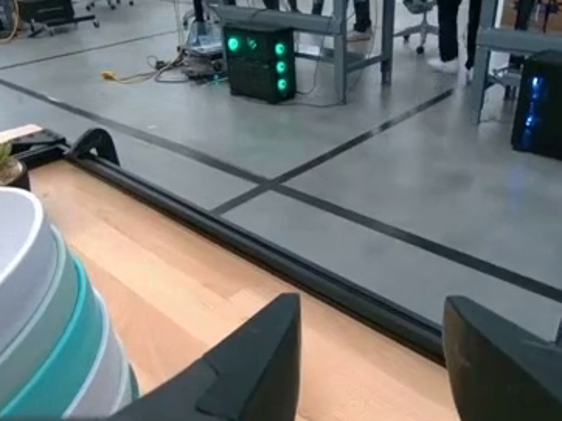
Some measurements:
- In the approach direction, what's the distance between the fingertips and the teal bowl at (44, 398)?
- 5.0 centimetres
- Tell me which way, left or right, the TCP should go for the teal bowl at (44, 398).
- Left
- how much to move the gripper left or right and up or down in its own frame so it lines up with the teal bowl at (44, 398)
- Left: 10.9 centimetres, then down: 6.0 centimetres
